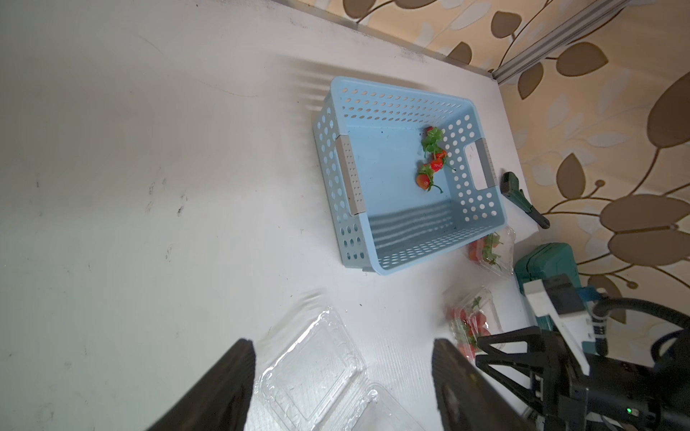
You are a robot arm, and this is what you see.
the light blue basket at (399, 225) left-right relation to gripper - right
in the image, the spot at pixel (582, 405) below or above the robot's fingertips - below
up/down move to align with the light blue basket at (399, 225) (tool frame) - 9.9 cm down
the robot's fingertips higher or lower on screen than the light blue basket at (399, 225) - lower
